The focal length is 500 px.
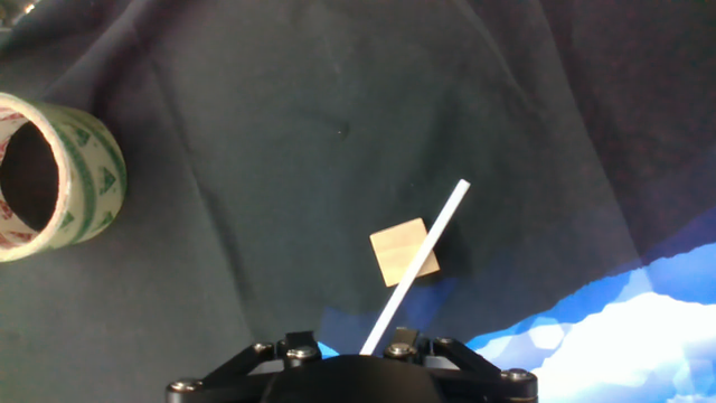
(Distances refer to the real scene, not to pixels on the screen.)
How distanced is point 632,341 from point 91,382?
1.047ft

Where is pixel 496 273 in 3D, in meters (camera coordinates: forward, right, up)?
(0.293, 0.078, -0.044)

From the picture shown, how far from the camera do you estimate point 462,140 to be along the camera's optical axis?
0.299 meters

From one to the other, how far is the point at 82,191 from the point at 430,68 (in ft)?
0.672

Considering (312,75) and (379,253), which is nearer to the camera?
(379,253)

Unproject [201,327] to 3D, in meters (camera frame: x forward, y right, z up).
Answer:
(0.306, -0.096, -0.079)

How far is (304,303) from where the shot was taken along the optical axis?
301 millimetres

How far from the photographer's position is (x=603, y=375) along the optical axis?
11.18 inches

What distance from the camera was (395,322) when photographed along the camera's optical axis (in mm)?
296

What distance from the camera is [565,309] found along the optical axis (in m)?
0.288

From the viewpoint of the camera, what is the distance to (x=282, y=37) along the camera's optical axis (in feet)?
1.021

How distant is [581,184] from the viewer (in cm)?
29.1

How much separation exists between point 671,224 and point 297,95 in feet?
0.750

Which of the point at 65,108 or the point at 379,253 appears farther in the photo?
the point at 65,108

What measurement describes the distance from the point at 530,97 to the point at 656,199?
90 mm

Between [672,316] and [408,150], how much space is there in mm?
174

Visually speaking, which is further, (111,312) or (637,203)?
(111,312)

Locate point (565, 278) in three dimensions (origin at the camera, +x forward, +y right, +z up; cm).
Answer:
(28.9, 11.6, -4.6)

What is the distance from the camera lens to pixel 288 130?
30.8 cm

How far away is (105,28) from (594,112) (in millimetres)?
298

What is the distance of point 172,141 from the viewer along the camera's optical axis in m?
0.313
